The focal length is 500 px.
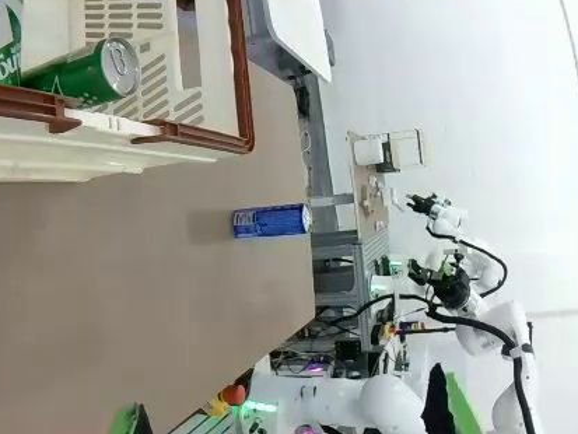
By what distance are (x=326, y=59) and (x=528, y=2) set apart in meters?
3.387

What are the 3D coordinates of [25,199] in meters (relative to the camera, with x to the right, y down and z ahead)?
(-0.253, -0.022, 0.445)

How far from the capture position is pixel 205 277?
765mm

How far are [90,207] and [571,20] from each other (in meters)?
4.717

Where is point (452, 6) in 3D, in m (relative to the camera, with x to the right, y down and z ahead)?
(1.500, -1.931, 4.204)

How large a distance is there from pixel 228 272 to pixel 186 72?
33.7 cm

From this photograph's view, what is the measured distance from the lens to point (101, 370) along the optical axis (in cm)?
52.1

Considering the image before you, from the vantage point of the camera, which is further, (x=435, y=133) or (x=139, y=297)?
(x=435, y=133)

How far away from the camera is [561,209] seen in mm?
4036

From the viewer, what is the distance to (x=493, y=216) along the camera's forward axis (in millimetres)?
4230

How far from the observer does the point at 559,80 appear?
3974 millimetres

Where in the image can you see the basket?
[23, 156]

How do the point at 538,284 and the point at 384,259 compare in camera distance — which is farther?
the point at 538,284

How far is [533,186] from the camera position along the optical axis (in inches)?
161.54

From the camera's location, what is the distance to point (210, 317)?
77.3cm

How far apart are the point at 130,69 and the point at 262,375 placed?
36.39 inches

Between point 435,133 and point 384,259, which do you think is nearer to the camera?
point 384,259

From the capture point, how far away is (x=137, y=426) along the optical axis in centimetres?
11.8
